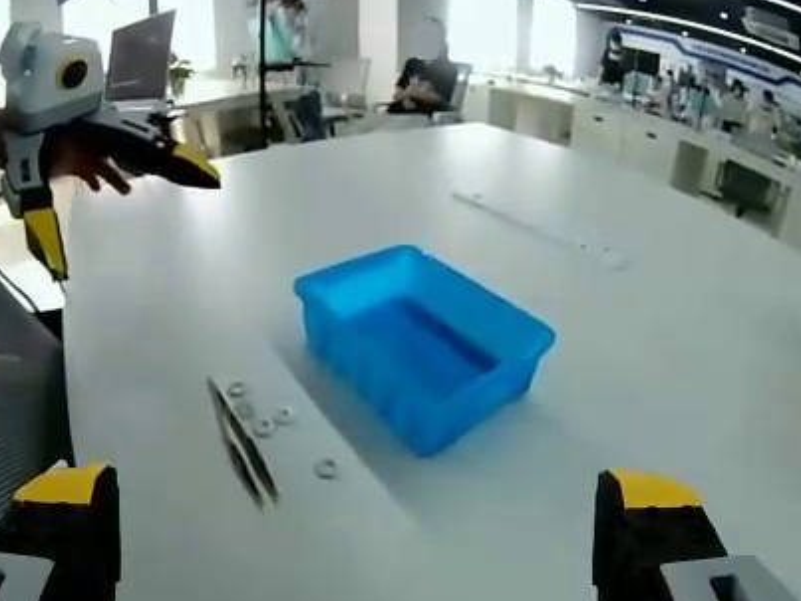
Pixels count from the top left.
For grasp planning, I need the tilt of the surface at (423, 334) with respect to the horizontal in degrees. About 2 degrees.
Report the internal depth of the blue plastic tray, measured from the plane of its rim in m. About 0.050 metres.
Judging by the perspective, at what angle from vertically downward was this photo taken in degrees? About 56 degrees.
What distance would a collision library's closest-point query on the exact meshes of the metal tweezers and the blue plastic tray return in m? About 0.076 metres.
